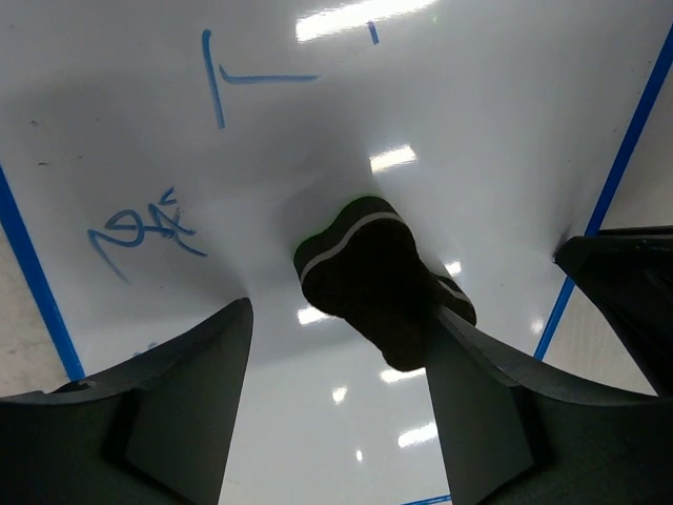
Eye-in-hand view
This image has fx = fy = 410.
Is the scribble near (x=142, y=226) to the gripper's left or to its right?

Left

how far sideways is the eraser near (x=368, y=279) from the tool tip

11 mm to the right

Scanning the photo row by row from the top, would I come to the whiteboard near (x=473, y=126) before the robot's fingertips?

Yes

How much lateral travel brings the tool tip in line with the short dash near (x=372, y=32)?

11 mm to the right

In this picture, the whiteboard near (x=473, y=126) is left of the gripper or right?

Right

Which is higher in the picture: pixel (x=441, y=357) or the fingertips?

The fingertips

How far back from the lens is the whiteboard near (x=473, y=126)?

137 mm

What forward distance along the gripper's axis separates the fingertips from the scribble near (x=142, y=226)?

11 mm

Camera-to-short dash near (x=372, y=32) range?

116 mm

